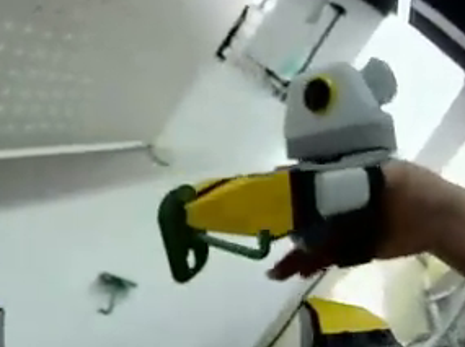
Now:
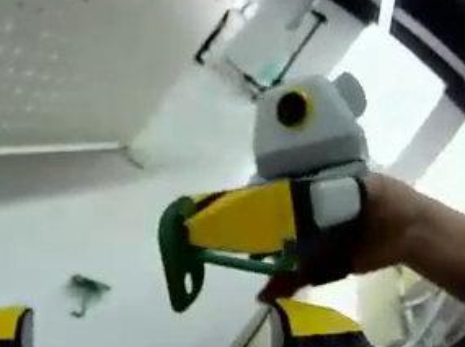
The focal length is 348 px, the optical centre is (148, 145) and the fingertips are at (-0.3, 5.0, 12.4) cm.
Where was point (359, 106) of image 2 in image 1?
[388, 92]
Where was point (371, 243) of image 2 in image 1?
[392, 231]
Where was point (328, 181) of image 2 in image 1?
[335, 171]
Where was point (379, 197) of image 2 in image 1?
[399, 185]
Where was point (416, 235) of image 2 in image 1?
[443, 223]
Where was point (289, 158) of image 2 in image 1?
[315, 143]
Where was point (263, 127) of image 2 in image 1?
[292, 112]
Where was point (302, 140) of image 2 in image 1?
[326, 126]
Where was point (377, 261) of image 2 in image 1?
[400, 250]
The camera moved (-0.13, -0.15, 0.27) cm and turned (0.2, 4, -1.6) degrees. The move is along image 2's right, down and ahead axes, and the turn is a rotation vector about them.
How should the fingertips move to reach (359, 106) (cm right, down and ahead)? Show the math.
Same point in image 1: (388, 92)
Lens distortion: too large to triangulate
Depth by eye ≈ 21.1 cm
Right of the camera ≈ 14.9 cm
Down from the camera ≈ -2.8 cm
Offset = (right, down, depth) − fingertips = (14.9, -2.8, 21.1) − (-0.3, 5.0, 12.4) = (15.2, -7.8, 8.7) cm
Between the fingers? no
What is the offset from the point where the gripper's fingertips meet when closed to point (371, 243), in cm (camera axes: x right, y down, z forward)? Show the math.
Same point in image 1: (392, 231)
Lens distortion: too large to triangulate
Depth by eye ≈ 20.2 cm
Right of the camera ≈ 15.8 cm
Down from the camera ≈ 6.9 cm
Offset = (right, down, depth) − fingertips = (15.8, 6.9, 20.2) − (-0.3, 5.0, 12.4) = (16.1, 1.9, 7.8) cm
Between the fingers? no
